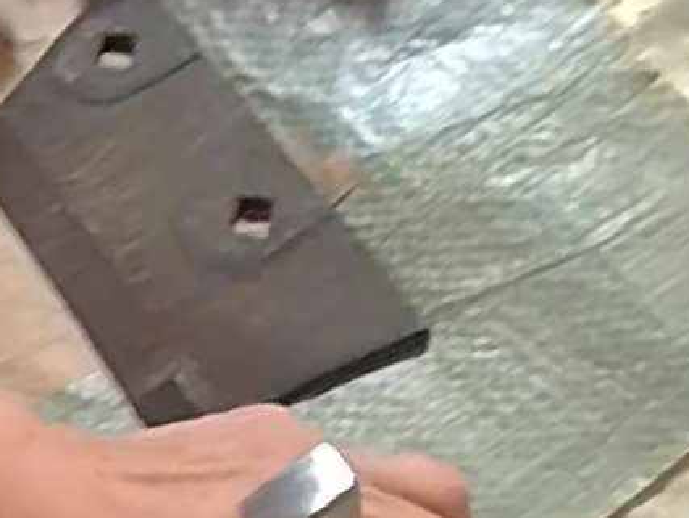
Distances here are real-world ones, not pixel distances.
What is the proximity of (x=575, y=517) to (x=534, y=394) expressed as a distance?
41mm

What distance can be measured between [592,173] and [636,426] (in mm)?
87

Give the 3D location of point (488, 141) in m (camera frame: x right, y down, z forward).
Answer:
(0.049, -0.040, 0.433)

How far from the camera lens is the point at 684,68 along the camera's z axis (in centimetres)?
45.2

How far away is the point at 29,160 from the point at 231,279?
86 millimetres

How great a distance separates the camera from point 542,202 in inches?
16.56

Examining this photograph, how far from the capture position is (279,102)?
1.481 feet

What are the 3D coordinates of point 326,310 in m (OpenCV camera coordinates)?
(-0.006, 0.017, 0.416)

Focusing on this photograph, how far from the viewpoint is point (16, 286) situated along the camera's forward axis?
0.428 meters

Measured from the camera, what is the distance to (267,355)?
1.340 ft

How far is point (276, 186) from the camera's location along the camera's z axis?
0.436 m

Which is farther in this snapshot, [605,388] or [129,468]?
[605,388]

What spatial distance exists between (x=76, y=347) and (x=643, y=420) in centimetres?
18.3

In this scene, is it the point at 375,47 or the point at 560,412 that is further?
the point at 375,47

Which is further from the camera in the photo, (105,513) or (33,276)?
(33,276)

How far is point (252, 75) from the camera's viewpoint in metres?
0.456

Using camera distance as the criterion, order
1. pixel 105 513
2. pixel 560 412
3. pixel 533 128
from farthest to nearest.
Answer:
pixel 533 128 → pixel 560 412 → pixel 105 513

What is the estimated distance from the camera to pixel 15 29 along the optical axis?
462mm

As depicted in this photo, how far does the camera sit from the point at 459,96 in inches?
17.43

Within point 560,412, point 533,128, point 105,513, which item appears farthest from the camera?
point 533,128

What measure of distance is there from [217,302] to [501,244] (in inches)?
3.74

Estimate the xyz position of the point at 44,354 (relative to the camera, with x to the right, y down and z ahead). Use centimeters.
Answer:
(-9.8, 3.1, 41.6)

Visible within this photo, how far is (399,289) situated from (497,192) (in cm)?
4.6
